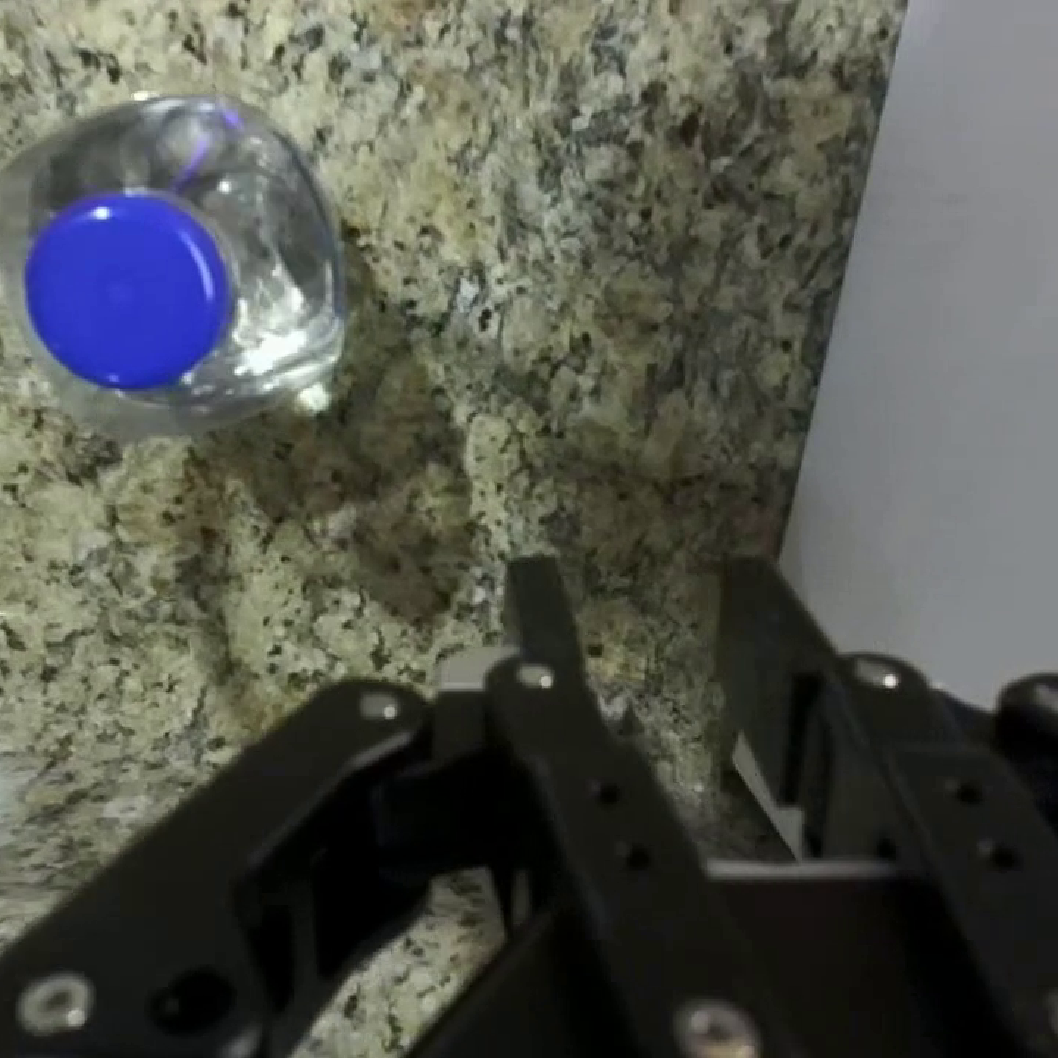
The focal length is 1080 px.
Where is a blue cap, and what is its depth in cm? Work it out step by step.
Pixel: (127, 269)
Edges: (25, 290), (229, 290)
Apparent size = 229 - 25 = 204 px
True size ≈ 3.0 cm
Distance from the camera = focal length * true size / apparent size = 1080 * 3.0 / 204 = 15.9 cm
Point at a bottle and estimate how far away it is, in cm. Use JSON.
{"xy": [165, 225], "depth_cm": 16.2}
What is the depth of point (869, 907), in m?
0.092
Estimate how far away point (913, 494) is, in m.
0.298
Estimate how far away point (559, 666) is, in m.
0.130
